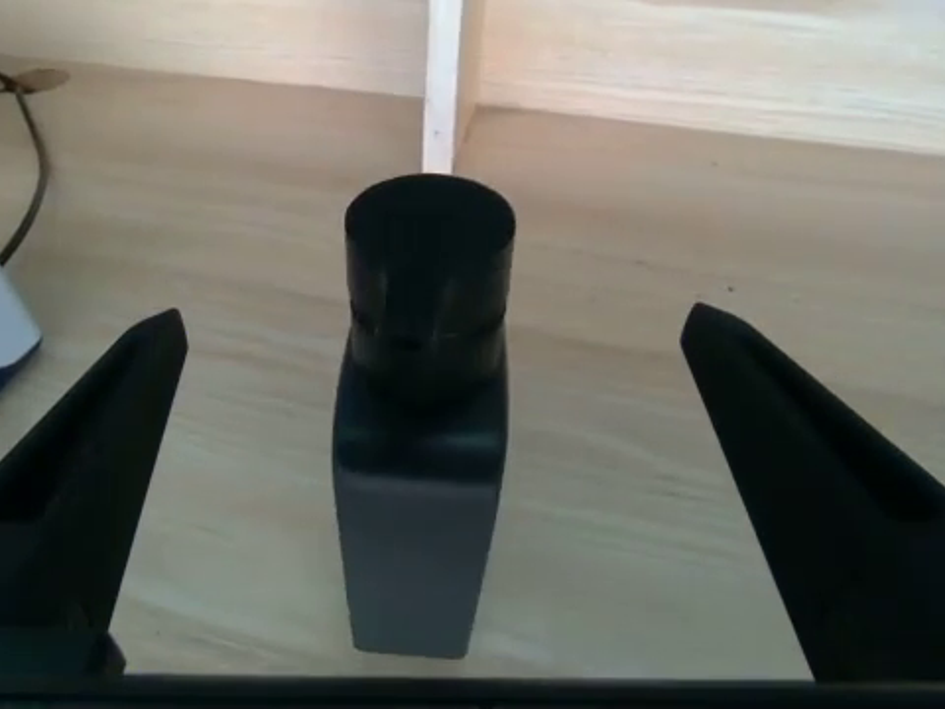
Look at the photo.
1. Let's figure out how wide the bottle is. In cm, please. Number only.
3.3
